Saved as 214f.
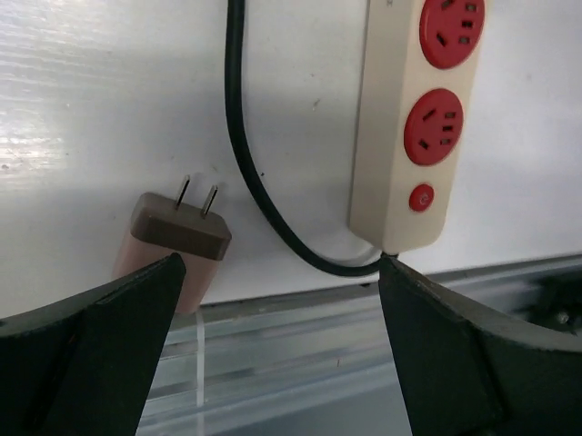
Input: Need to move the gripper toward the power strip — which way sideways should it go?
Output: right
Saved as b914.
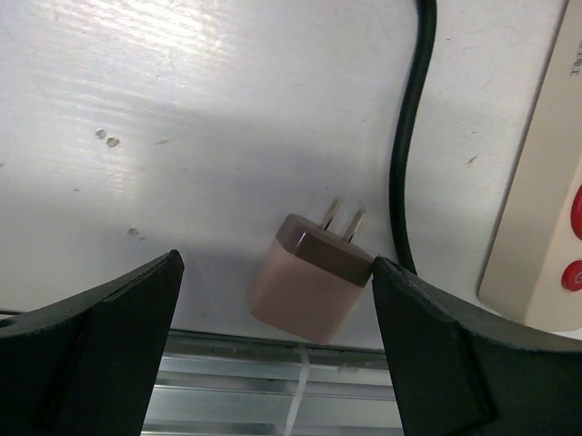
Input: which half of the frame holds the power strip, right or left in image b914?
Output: right
